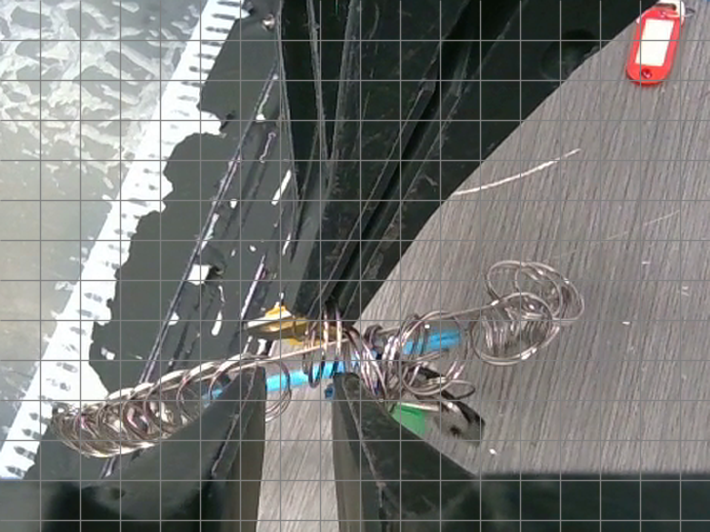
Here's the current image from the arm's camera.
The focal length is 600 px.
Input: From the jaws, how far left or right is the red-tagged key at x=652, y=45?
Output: 200mm to the right
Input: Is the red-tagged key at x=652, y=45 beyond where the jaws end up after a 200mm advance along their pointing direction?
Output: yes
